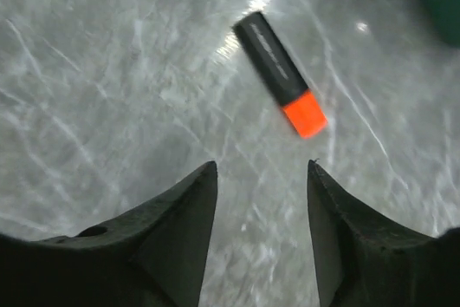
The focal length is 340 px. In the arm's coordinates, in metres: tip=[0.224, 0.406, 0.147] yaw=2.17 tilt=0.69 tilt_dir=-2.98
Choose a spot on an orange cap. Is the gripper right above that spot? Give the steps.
Orange cap: pixel (305, 114)
Spot straight below the gripper: (212, 111)
Error right in the picture ~ 0.072 m
Error up in the picture ~ -0.004 m
Picture right, in the arm's axes = (cos(yaw), sin(yaw)) = (cos(2.17), sin(2.17)) = (-0.564, 0.826)
Picture up, in the arm's axes = (-sin(yaw), cos(yaw)) = (-0.826, -0.564)
Move = error right * picture right + error up * picture up = 0.072 * (-0.564, 0.826) + (-0.004) * (-0.826, -0.564) = (-0.037, 0.062) m
Goal = tip + move = (0.224, 0.406) + (-0.037, 0.062) = (0.187, 0.468) m
Length of the move = sqrt((-0.037)**2 + 0.062**2) = 0.072 m
Lined up (within 0.02 m)? 0.072 >= 0.02, so no
